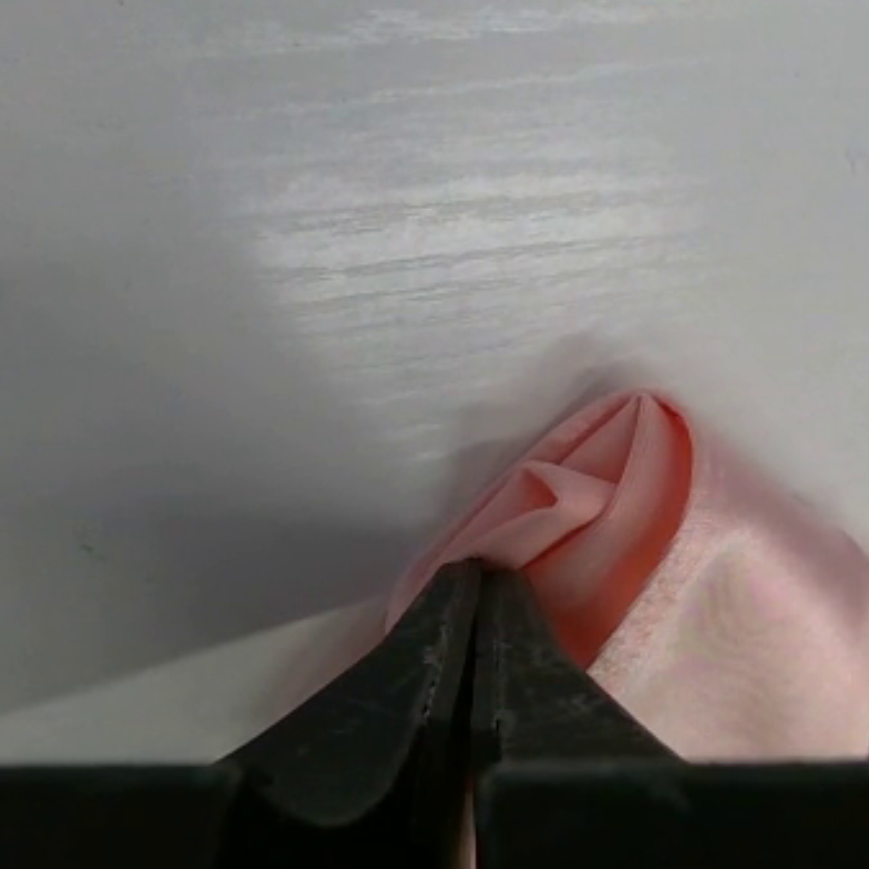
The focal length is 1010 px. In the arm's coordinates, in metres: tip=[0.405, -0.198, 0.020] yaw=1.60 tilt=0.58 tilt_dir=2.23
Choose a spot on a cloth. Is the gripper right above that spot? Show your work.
Cloth: pixel (746, 631)
Where the gripper would land: (468, 564)
Gap right in the picture ≈ 0.039 m
Gap up in the picture ≈ -0.012 m
Picture right, in the arm's axes = (cos(yaw), sin(yaw)) = (cos(1.60), sin(1.60)) = (-0.029, 1.000)
Picture up, in the arm's axes = (-sin(yaw), cos(yaw)) = (-1.000, -0.029)
Move = gap right · picture right + gap up · picture up = 0.039 · (-0.029, 1.000) + (-0.012) · (-1.000, -0.029) = (0.011, 0.039) m
New position = tip + move = (0.405, -0.198) + (0.011, 0.039) = (0.416, -0.159) m
Distance to move = √(0.011² + 0.039²) = 0.041 m
Lined up (within 0.02 m)? 0.041 ≥ 0.02, so no
